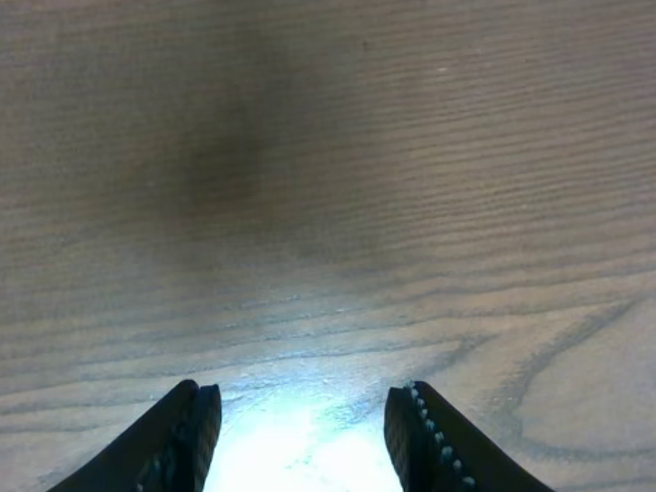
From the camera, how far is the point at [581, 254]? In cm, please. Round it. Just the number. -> 22
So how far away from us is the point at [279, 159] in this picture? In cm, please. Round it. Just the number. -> 20
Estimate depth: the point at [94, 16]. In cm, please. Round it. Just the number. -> 19
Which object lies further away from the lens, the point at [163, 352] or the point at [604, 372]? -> point at [604, 372]
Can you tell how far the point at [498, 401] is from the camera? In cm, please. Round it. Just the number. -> 21
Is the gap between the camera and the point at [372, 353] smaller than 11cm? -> No
